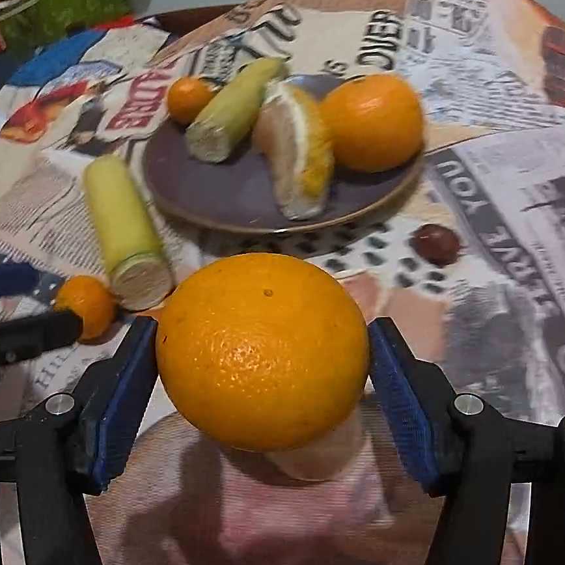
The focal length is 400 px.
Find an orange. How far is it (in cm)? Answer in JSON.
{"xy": [263, 352], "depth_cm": 9.5}
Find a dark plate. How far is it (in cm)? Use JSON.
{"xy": [223, 196], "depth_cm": 25.5}
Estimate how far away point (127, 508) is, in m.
0.132
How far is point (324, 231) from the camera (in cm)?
22.6
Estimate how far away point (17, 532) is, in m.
0.119
